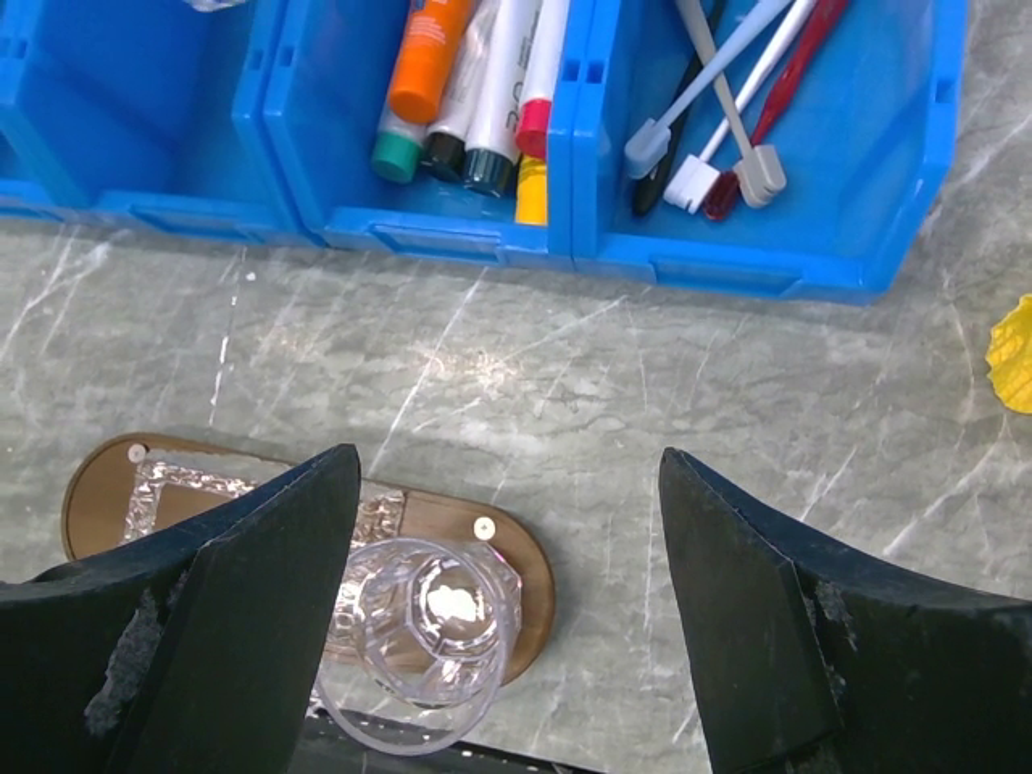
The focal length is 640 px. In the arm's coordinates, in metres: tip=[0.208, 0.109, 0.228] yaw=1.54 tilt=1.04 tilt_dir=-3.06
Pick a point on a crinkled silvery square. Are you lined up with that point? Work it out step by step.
Crinkled silvery square: at (160, 482)
Spot straight below the gripper: (596, 474)
Gap right in the image ≈ -0.245 m
Gap up in the image ≈ -0.007 m
Image right, in the arm's axes = (cos(yaw), sin(yaw)) = (cos(1.54), sin(1.54)) = (0.031, 1.000)
Image up, in the arm's axes = (-sin(yaw), cos(yaw)) = (-1.000, 0.031)
Move = gap right × image right + gap up × image up = -0.245 × (0.031, 1.000) + (-0.007) × (-1.000, 0.031) = (-0.001, -0.245) m
Target = tip + move = (0.208, 0.109) + (-0.001, -0.245) = (0.207, -0.136) m
Length of the move = √((-0.001)² + (-0.245)²) = 0.245 m
Lined up (within 0.02 m)? 0.245 ≥ 0.02, so no
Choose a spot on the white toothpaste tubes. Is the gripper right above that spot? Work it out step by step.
White toothpaste tubes: at (500, 65)
Spot straight below the gripper: (596, 474)
Gap right in the image ≈ -0.047 m
Gap up in the image ≈ 0.230 m
Image right, in the arm's axes = (cos(yaw), sin(yaw)) = (cos(1.54), sin(1.54)) = (0.031, 1.000)
Image up, in the arm's axes = (-sin(yaw), cos(yaw)) = (-1.000, 0.031)
Move = gap right × image right + gap up × image up = -0.047 × (0.031, 1.000) + 0.230 × (-1.000, 0.031) = (-0.231, -0.040) m
Target = tip + move = (0.208, 0.109) + (-0.231, -0.040) = (-0.023, 0.069) m
Length of the move = √((-0.231)² + (-0.040)²) = 0.234 m
Lined up (within 0.02 m)? 0.234 ≥ 0.02, so no
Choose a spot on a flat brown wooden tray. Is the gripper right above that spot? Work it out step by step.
Flat brown wooden tray: at (97, 482)
Spot straight below the gripper: (596, 474)
Gap right in the image ≈ -0.303 m
Gap up in the image ≈ -0.007 m
Image right, in the arm's axes = (cos(yaw), sin(yaw)) = (cos(1.54), sin(1.54)) = (0.031, 1.000)
Image up, in the arm's axes = (-sin(yaw), cos(yaw)) = (-1.000, 0.031)
Move = gap right × image right + gap up × image up = -0.303 × (0.031, 1.000) + (-0.007) × (-1.000, 0.031) = (-0.002, -0.303) m
Target = tip + move = (0.208, 0.109) + (-0.002, -0.303) = (0.206, -0.194) m
Length of the move = √((-0.002)² + (-0.303)²) = 0.303 m
Lined up (within 0.02 m)? 0.303 ≥ 0.02, so no
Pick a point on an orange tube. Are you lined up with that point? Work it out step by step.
Orange tube: at (428, 49)
Spot straight below the gripper: (596, 474)
Gap right in the image ≈ -0.087 m
Gap up in the image ≈ 0.238 m
Image right, in the arm's axes = (cos(yaw), sin(yaw)) = (cos(1.54), sin(1.54)) = (0.031, 1.000)
Image up, in the arm's axes = (-sin(yaw), cos(yaw)) = (-1.000, 0.031)
Move = gap right × image right + gap up × image up = -0.087 × (0.031, 1.000) + 0.238 × (-1.000, 0.031) = (-0.241, -0.080) m
Target = tip + move = (0.208, 0.109) + (-0.241, -0.080) = (-0.033, 0.029) m
Length of the move = √((-0.241)² + (-0.080)²) = 0.254 m
Lined up (within 0.02 m)? 0.254 ≥ 0.02, so no
